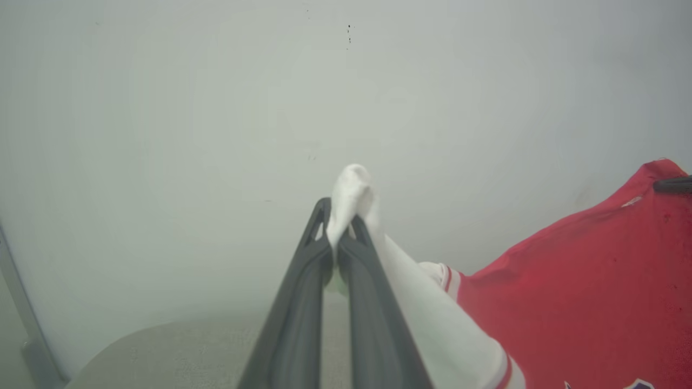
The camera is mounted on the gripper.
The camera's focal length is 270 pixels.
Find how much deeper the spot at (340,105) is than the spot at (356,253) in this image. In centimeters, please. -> 50.8cm.
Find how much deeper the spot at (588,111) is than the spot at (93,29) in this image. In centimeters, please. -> 12.6cm.
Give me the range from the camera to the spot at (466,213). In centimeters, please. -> 66.2cm.
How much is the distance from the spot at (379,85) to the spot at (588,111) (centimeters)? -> 54.0cm.
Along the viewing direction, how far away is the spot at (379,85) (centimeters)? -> 58.3cm.
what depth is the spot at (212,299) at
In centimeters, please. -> 65.1cm.
